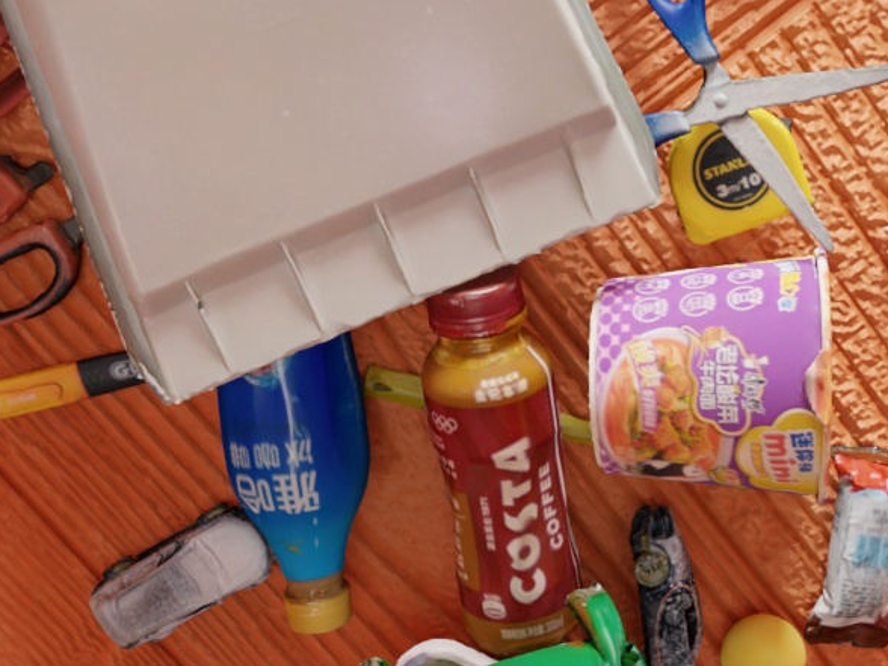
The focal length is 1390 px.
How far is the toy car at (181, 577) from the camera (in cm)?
65.0
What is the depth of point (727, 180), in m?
0.590
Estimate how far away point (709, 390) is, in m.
0.544
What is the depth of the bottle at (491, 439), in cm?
60.8
